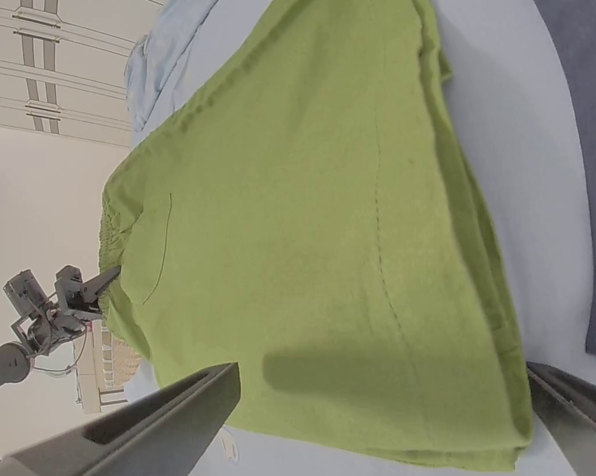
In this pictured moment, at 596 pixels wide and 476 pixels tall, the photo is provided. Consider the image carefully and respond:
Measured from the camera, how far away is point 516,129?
0.077 m

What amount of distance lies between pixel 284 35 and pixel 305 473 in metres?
0.270

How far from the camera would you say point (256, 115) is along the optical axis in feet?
0.630

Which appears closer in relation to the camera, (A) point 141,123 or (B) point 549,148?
(B) point 549,148

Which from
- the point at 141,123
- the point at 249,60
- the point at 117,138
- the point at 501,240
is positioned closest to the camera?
the point at 501,240

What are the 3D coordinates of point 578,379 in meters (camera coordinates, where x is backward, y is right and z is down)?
(-0.052, 0.069, 0.039)

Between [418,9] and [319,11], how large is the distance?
0.216 feet

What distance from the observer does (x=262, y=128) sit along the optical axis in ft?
0.602

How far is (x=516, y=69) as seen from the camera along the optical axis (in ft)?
0.249

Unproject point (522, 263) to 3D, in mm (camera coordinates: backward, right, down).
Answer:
(-75, 67, 9)

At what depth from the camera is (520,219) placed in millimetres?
76

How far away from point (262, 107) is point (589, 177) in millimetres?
179

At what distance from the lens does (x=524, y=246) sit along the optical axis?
0.245 ft

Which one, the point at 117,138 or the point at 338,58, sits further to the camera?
the point at 117,138

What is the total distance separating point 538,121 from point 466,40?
48 millimetres

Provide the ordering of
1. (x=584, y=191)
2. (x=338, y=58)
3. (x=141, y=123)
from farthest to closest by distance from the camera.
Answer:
(x=141, y=123) → (x=338, y=58) → (x=584, y=191)

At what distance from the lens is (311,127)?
0.476 ft

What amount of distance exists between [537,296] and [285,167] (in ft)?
0.417

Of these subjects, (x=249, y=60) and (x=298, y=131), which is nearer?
(x=298, y=131)

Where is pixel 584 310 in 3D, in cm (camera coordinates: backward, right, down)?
(-5.8, 7.7, 2.2)

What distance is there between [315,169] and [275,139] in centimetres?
4.7

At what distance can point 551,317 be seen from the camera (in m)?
0.066

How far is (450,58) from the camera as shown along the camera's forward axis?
9.7cm
